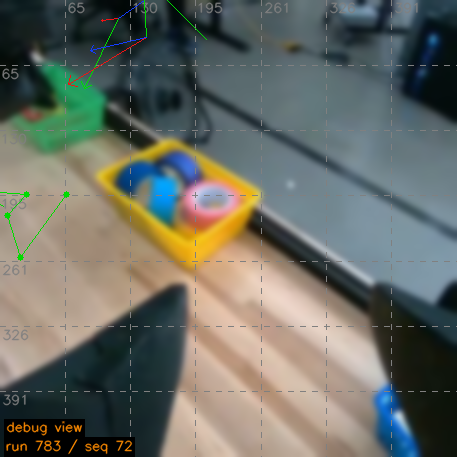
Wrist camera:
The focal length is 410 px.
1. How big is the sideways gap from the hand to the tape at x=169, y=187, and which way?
left by 3.7 inches
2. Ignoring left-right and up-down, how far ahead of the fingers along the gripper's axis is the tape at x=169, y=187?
around 12.9 inches
